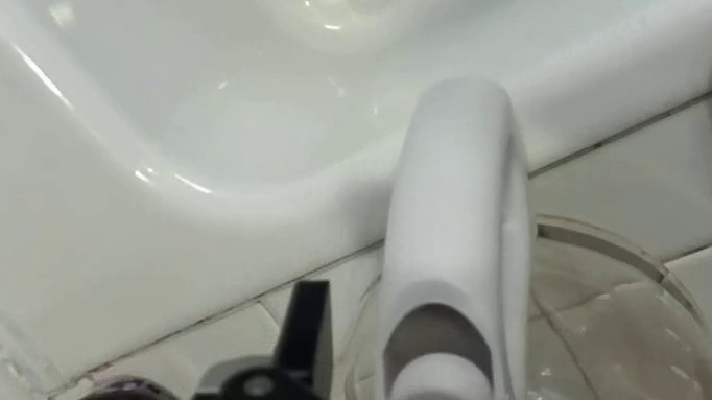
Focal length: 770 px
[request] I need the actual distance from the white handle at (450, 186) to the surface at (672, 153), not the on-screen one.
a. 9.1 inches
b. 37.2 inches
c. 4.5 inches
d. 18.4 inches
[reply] c
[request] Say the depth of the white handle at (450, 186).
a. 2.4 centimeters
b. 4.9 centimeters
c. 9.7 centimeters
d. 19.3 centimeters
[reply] d
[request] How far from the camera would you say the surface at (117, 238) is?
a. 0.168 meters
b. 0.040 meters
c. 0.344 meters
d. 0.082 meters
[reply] c
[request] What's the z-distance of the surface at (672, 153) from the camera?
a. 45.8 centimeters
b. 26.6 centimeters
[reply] b
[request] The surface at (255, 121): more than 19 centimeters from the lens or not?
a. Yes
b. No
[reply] a
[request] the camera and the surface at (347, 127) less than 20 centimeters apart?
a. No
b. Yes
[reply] a
